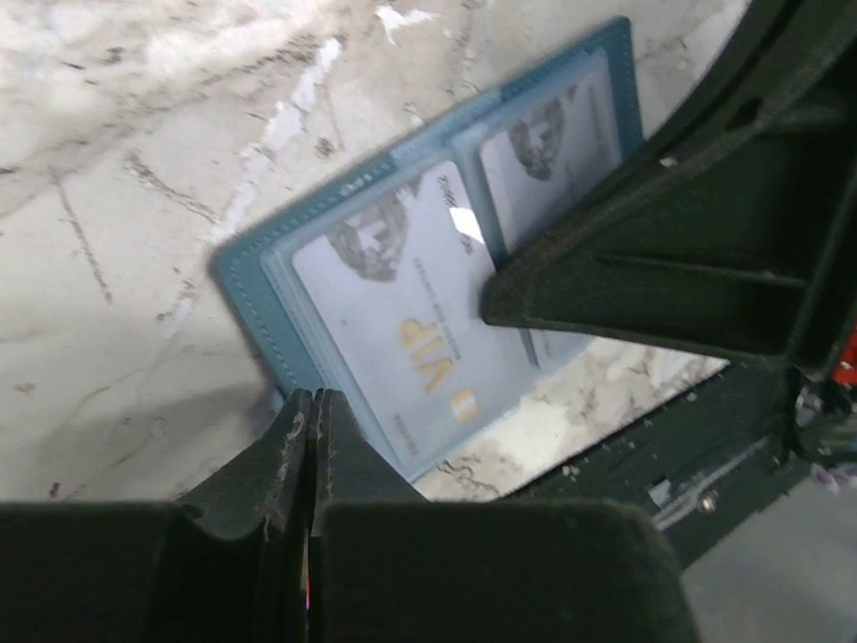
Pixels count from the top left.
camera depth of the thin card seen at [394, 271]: 171mm.
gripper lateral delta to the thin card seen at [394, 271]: Right by 21mm.
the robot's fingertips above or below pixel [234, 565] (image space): Above.
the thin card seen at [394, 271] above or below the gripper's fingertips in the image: Above.
